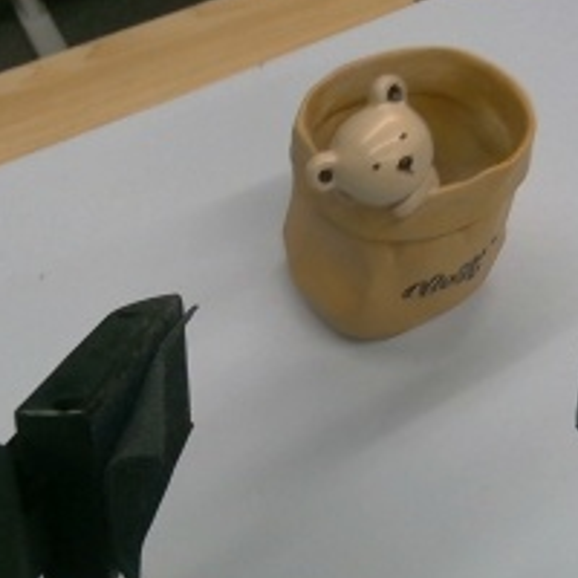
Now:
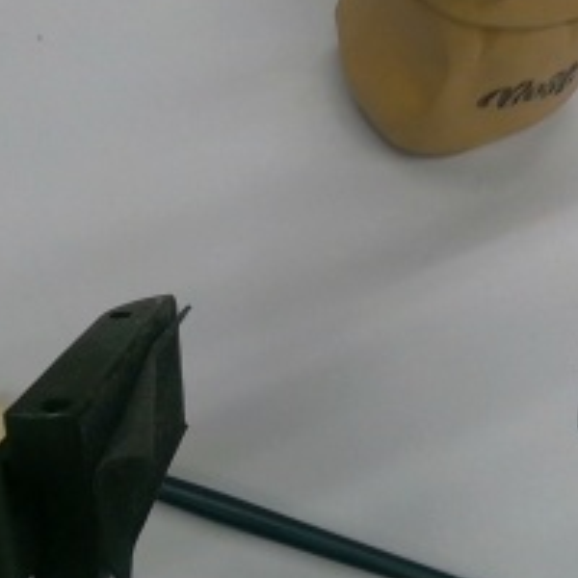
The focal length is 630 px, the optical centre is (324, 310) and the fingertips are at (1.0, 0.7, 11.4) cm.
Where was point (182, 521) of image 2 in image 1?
out of view
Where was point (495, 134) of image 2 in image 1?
[425, 316]
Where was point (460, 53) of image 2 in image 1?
[377, 262]
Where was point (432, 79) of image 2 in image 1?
[359, 282]
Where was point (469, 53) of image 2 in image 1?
[384, 261]
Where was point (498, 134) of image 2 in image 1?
[428, 315]
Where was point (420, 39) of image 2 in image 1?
[344, 254]
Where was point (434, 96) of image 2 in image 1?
[365, 294]
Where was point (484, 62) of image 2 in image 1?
[397, 266]
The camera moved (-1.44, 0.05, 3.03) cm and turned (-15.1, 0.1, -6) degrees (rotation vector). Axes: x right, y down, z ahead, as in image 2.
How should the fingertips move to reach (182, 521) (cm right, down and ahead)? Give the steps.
Same point in image 1: out of view, so can't triangulate
Depth ~ 17.5 cm
Right of the camera = (x - centre x) * depth / focal length = (182 - 324) * 17.5 / 630 = -3.9 cm
Down from the camera = (y - centre y) * depth / focal length = (521 - 310) * 17.5 / 630 = 5.9 cm
From the fingertips = (right, down, depth) - fingertips = (-3.9, 5.9, 17.5) - (1.0, 0.7, 11.4) = (-4.9, 5.2, 6.1) cm
Between the fingers? no
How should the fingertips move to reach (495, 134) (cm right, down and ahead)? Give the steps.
Same point in image 1: (425, 316)
Lens distortion: small
Corrected for the turn = (425, 316) rotated by (15.1, -0.1, 6) degrees = (435, 158)
Disparity in x = 435 - 495 = -60 px
Pixels from centre = 435 - 324 = 111 px
Depth = (focal length * move right - pixels from centre * move ahead) / disparity = (630 * (-1.44) - 111 * 3.03) / (-60) = (-907.2 - 336.33) / (-60) = -1243.53 / (-60) = 20.7 cm
Right of the camera = (x - centre x) * depth / focal length = (495 - 324) * 20.7 / 630 = 5.6 cm
Down from the camera = (y - centre y) * depth / focal length = (134 - 310) * 20.7 / 630 = -5.8 cm
From the fingertips = (right, down, depth) - fingertips = (5.6, -5.8, 20.7) - (1.0, 0.7, 11.4) = (4.6, -6.5, 9.3) cm
Between the fingers? no
